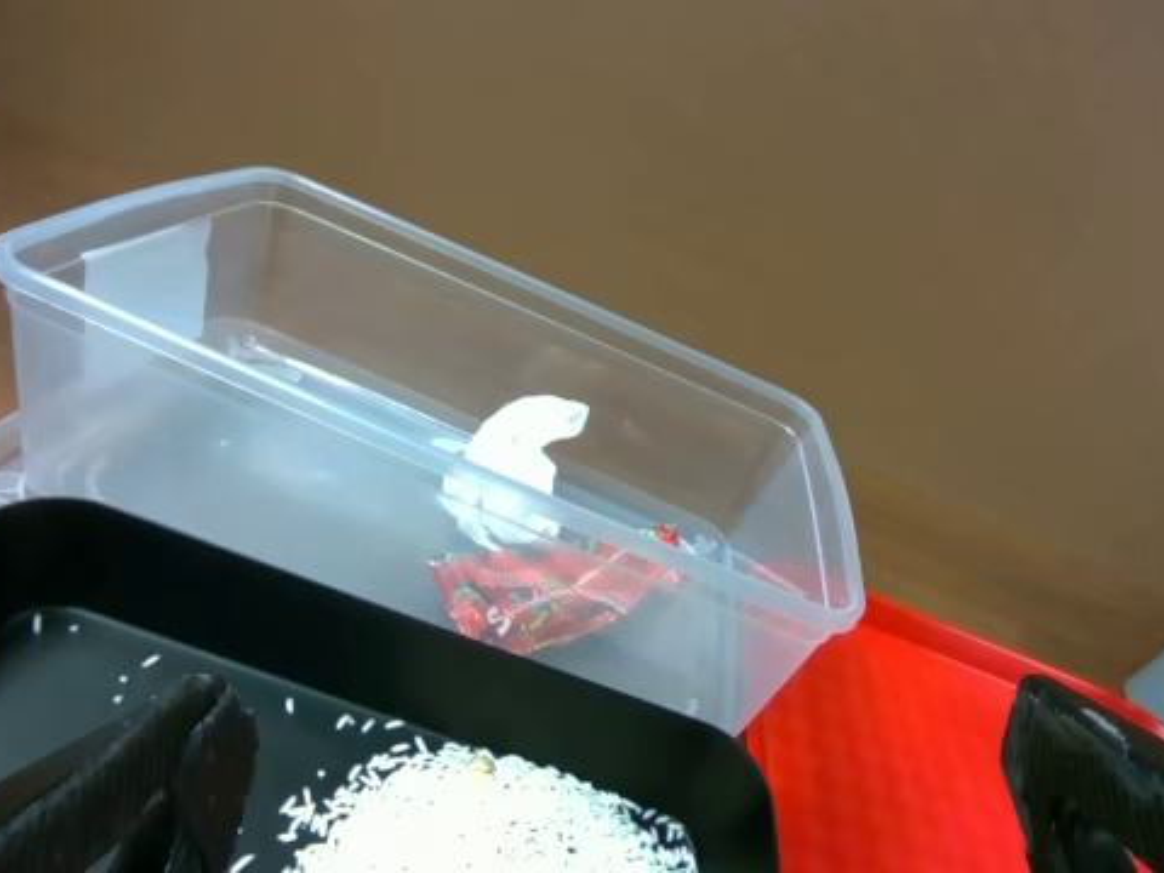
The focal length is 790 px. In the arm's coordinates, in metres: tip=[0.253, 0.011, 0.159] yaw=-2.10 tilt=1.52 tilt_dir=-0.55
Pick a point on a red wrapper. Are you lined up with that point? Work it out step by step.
Red wrapper: pixel (534, 597)
Going straight down, the gripper lands: below the image
Error right in the image ≈ 0.011 m
Error up in the image ≈ 0.148 m
Image right, in the arm's axes = (cos(yaw), sin(yaw)) = (cos(-2.10), sin(-2.10)) = (-0.505, -0.863)
Image up, in the arm's axes = (-sin(yaw), cos(yaw)) = (0.863, -0.505)
Move = error right × image right + error up × image up = 0.011 × (-0.505, -0.863) + 0.148 × (0.863, -0.505) = (0.122, -0.084) m
Target = tip + move = (0.253, 0.011) + (0.122, -0.084) = (0.375, -0.073) m
Length of the move = √(0.122² + (-0.084)²) = 0.148 m
Lined up (within 0.02 m)? 0.148 ≥ 0.02, so no
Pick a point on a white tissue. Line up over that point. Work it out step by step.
White tissue: pixel (539, 420)
Going straight down, the gripper lands: below the image
Error right in the image ≈ -0.001 m
Error up in the image ≈ 0.269 m
Image right, in the arm's axes = (cos(yaw), sin(yaw)) = (cos(-2.10), sin(-2.10)) = (-0.505, -0.863)
Image up, in the arm's axes = (-sin(yaw), cos(yaw)) = (0.863, -0.505)
Move = error right × image right + error up × image up = -0.001 × (-0.505, -0.863) + 0.269 × (0.863, -0.505) = (0.233, -0.135) m
Target = tip + move = (0.253, 0.011) + (0.233, -0.135) = (0.486, -0.124) m
Length of the move = √(0.233² + (-0.135)²) = 0.269 m
Lined up before moving (within 0.02 m)? 0.269 ≥ 0.02, so no
